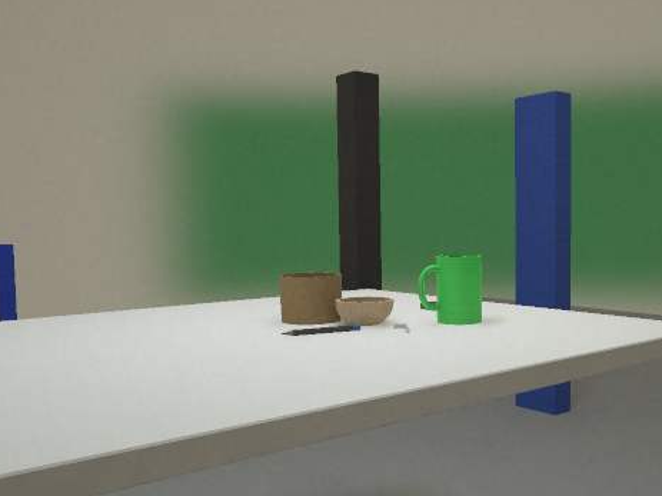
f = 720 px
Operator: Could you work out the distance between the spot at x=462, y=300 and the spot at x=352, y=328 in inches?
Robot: 7.1
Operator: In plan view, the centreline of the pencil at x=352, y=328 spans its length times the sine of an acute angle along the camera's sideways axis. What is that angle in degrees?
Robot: 70
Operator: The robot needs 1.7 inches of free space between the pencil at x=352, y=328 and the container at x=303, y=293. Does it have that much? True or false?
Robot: True.
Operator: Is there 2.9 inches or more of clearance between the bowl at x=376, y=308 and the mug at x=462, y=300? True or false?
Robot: False.
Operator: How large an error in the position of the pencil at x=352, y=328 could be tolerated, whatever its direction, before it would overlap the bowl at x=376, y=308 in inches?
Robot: 1.1
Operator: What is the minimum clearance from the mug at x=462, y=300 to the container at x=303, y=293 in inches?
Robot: 5.3
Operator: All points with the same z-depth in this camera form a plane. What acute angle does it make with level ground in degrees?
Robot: 88
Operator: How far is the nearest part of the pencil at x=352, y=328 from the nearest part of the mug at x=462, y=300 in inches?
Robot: 4.3
